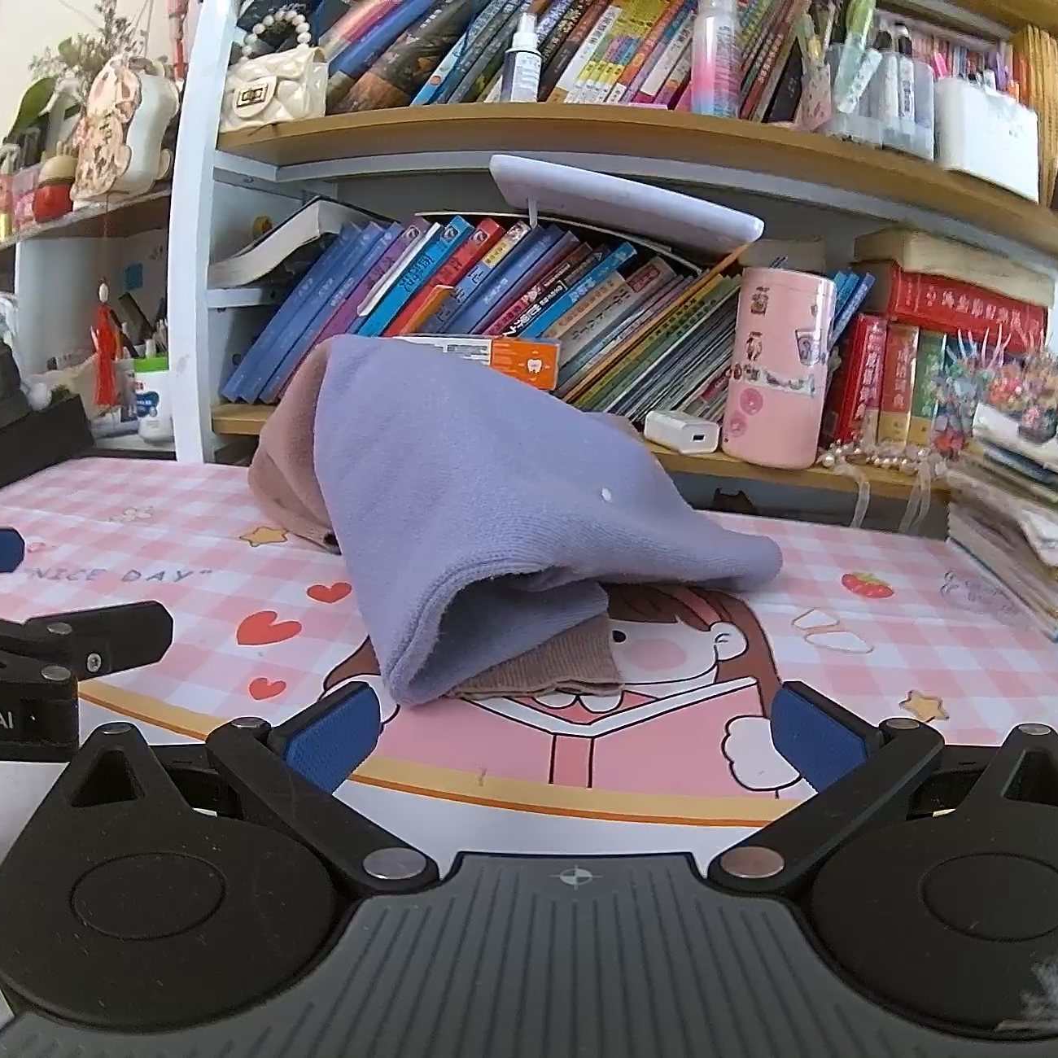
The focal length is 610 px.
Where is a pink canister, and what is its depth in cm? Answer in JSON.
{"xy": [784, 313], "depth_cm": 44.8}
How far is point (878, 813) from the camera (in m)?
0.066
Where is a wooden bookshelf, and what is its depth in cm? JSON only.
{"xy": [730, 145], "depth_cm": 43.7}
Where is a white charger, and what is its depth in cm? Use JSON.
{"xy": [689, 435], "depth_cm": 50.8}
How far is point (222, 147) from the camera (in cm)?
43.5
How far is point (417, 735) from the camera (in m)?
0.220
